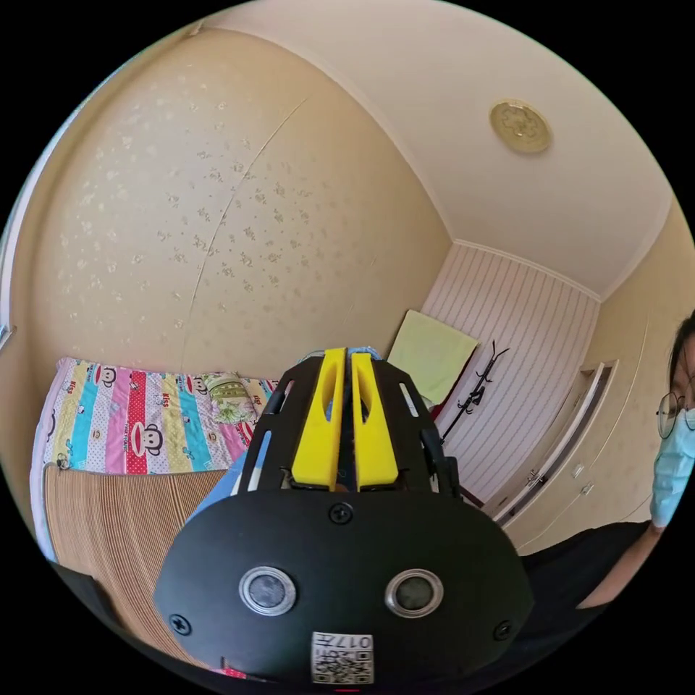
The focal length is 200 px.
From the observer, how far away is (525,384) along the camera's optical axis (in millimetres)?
2069

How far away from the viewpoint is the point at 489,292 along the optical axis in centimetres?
257.3

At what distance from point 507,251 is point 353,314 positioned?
2681 mm

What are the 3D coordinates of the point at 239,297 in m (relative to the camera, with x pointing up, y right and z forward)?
(0.428, -0.847, 1.413)

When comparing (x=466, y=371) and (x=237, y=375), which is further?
(x=466, y=371)

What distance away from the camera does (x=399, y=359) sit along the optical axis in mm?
2917

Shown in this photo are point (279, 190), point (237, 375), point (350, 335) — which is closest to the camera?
point (279, 190)

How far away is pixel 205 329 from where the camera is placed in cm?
133.1

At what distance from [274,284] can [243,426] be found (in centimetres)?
112.3

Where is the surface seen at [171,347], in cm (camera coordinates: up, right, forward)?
(4.5, -133.4, 118.4)

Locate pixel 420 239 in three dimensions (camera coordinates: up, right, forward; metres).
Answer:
(1.580, 0.997, 2.467)

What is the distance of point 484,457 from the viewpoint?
2.212 meters

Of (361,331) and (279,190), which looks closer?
(279,190)

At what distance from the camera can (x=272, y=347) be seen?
1.819 meters

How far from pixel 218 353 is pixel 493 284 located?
360.8cm

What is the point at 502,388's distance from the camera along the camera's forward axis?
2258 millimetres

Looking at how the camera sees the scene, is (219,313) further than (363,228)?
No

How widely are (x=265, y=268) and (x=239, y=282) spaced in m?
0.227

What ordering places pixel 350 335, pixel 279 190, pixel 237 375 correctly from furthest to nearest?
pixel 350 335
pixel 237 375
pixel 279 190

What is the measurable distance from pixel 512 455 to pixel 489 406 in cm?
78.2

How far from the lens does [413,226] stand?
226.0 cm

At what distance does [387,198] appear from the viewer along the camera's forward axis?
1.817 metres

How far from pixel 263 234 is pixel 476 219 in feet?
9.091
